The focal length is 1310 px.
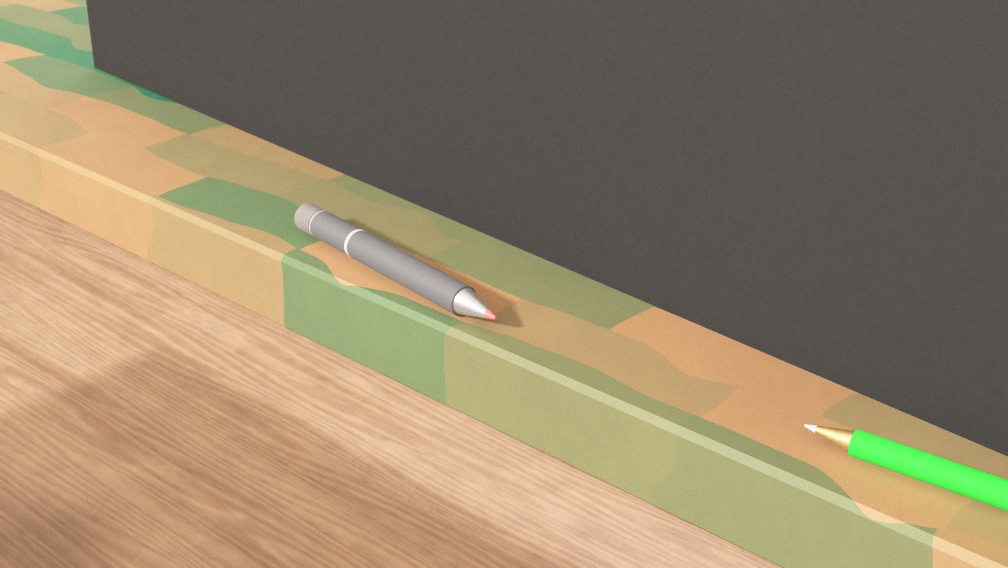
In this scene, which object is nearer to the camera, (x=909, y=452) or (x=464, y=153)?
(x=909, y=452)

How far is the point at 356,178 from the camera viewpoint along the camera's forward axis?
0.535m

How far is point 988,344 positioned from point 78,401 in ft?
6.020

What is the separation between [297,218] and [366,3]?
0.285ft

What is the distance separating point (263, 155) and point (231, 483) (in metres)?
1.321

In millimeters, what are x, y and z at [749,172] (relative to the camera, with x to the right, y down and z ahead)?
(72, -33, 388)

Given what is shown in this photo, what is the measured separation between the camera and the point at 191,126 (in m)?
0.593

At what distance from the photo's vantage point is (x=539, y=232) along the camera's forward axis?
464 mm

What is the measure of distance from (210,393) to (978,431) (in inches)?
69.85

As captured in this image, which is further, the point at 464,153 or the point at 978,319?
the point at 464,153

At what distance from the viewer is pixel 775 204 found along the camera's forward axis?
385 mm

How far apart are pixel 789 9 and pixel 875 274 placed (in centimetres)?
7.7

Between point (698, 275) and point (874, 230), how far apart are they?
0.221 feet

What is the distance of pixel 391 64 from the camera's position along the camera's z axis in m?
0.497

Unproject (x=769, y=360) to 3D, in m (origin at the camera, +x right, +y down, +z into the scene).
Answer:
(0.081, 0.023, 0.400)

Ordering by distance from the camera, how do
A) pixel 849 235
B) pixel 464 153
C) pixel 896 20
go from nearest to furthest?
pixel 896 20 → pixel 849 235 → pixel 464 153

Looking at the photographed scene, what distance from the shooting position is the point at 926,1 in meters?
0.332

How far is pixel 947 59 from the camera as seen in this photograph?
332 mm

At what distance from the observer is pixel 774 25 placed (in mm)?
367

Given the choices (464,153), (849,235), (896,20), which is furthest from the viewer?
(464,153)

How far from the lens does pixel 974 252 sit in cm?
34.3

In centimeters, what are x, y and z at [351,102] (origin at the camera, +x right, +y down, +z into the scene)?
(-6.1, -7.2, 52.2)
